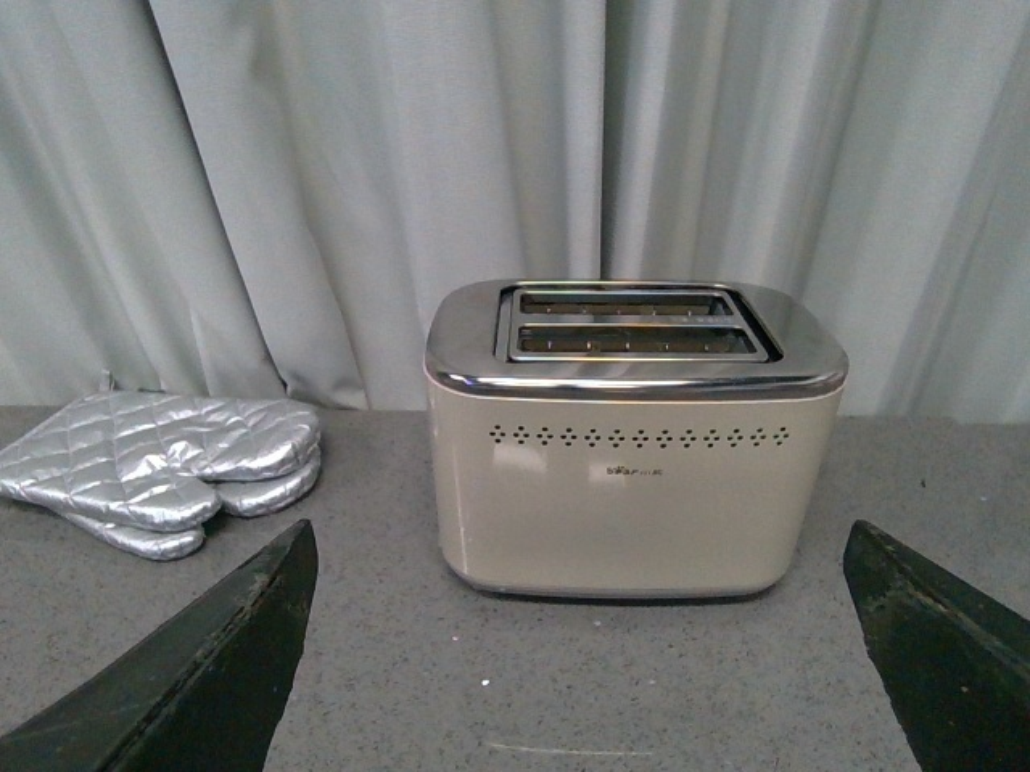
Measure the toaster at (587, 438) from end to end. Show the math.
Actual size: about 23.0 cm
Edges: (432, 437), (827, 442)
Apparent size = sqrt((827 - 432)^2 + (442 - 437)^2) = 395 px
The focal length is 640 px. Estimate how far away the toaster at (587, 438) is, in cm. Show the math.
Distance from the camera = focal length * actual size / apparent size = 640 * 23.0 / 395 = 37.3 cm
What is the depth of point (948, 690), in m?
0.079
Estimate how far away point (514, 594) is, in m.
0.444
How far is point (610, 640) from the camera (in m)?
0.412
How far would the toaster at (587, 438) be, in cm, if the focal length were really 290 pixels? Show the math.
Distance from the camera = focal length * actual size / apparent size = 290 * 23.0 / 395 = 16.9 cm
